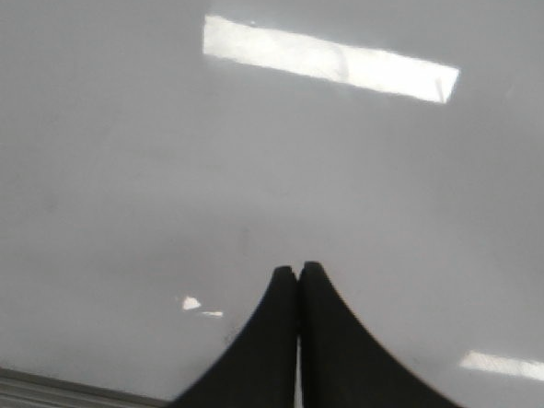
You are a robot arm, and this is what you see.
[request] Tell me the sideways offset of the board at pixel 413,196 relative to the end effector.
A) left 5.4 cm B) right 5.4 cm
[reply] B)
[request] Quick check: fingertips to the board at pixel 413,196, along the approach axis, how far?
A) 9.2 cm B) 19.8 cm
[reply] A)
